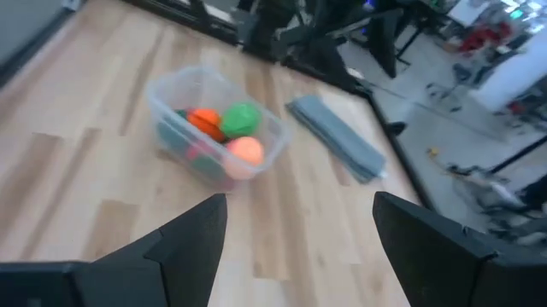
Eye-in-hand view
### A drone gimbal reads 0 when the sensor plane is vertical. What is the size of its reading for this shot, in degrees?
40

